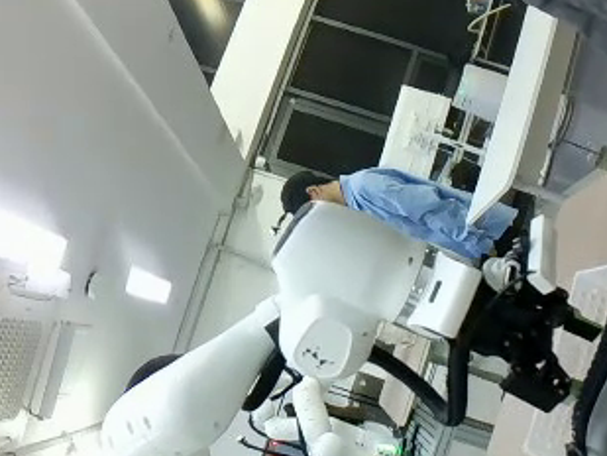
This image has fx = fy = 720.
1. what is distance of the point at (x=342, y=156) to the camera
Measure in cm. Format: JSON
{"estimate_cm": 478}
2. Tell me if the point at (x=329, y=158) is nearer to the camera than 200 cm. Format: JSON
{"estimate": false}
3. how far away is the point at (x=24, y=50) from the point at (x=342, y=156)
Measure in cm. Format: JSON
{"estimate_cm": 275}
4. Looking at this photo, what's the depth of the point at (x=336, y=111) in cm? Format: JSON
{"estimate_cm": 481}
